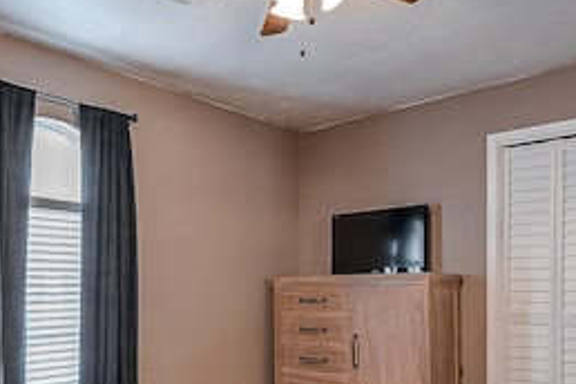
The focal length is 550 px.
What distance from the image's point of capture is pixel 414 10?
3097mm

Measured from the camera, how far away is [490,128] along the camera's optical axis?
165 inches

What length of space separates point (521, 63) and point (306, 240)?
2.06m

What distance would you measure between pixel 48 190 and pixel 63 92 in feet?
1.98

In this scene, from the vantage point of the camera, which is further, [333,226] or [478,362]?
[333,226]

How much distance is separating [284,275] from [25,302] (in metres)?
2.38

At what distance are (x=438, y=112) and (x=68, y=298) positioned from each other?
117 inches

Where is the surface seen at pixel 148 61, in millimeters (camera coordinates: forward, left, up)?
(3563, 898, 787)

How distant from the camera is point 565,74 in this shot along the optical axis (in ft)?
13.1

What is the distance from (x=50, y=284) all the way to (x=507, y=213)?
120 inches

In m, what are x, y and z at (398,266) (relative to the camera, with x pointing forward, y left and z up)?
(4.33, -0.80, -0.60)

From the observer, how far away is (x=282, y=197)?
4.91 metres

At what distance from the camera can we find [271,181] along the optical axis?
15.8 ft

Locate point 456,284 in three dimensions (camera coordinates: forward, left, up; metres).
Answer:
(4.10, -1.16, -0.69)

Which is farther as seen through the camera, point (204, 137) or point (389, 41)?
point (204, 137)

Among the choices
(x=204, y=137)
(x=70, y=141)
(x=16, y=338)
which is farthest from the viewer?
(x=204, y=137)

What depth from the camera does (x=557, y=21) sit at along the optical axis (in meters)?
3.33

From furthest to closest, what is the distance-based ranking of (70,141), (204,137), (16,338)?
1. (204,137)
2. (70,141)
3. (16,338)

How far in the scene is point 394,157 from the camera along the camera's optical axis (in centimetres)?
461

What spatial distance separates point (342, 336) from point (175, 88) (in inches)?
84.6

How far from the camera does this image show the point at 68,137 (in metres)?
3.39

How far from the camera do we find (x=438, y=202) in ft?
14.2
